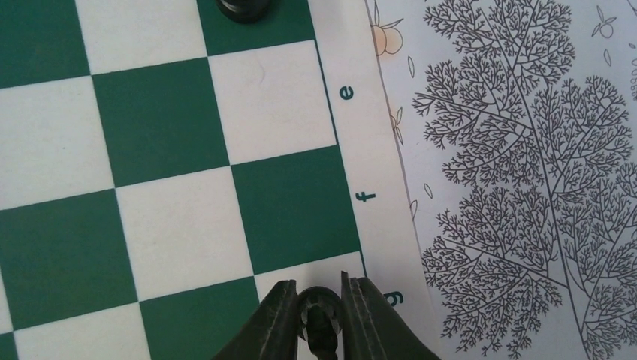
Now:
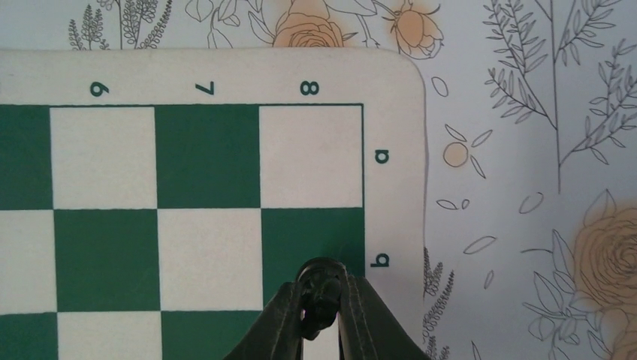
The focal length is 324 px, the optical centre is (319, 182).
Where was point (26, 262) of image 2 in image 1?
out of view
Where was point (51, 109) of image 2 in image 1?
out of view
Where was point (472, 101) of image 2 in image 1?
out of view
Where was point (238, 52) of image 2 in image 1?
out of view
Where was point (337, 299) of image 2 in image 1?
on the gripper
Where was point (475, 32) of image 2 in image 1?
out of view
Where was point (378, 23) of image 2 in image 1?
out of view
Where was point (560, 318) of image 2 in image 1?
out of view
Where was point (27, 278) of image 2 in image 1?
out of view
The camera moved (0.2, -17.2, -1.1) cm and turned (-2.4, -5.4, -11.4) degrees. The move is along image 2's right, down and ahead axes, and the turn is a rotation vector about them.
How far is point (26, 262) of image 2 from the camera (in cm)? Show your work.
In image 1: out of view, so can't triangulate
Depth by eye ~ 11.4 cm
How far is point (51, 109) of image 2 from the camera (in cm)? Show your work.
In image 1: out of view, so can't triangulate
Depth by eye ~ 11.3 cm
